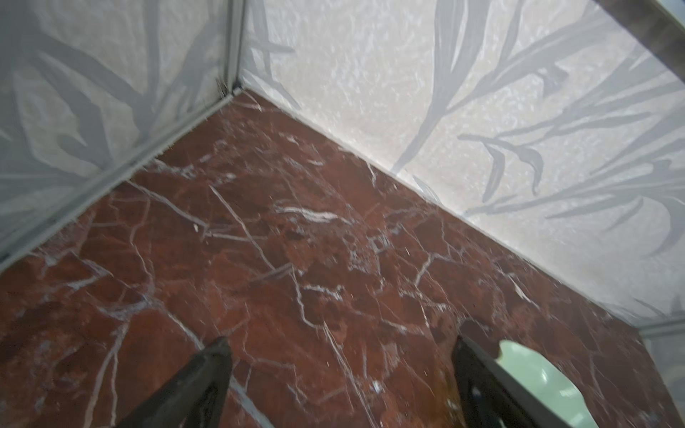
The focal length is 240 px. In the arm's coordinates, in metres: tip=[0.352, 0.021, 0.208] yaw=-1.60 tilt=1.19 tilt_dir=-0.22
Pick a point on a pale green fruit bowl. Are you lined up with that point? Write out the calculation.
Pale green fruit bowl: at (529, 367)
Spot straight below the gripper: (253, 393)
Error right in the picture ≈ 0.357 m
Error up in the picture ≈ 0.029 m
Picture right, in the arm's axes = (cos(yaw), sin(yaw)) = (cos(-1.60), sin(-1.60)) = (-0.029, -1.000)
Picture up, in the arm's axes = (-sin(yaw), cos(yaw)) = (1.000, -0.029)
Move = error right · picture right + error up · picture up = 0.357 · (-0.029, -1.000) + 0.029 · (1.000, -0.029) = (0.019, -0.358) m
New position = tip + move = (0.352, 0.021) + (0.019, -0.358) = (0.371, -0.337) m
Distance to move = √(0.019² + (-0.358)²) = 0.359 m
Lined up (within 0.02 m)? 0.359 ≥ 0.02, so no
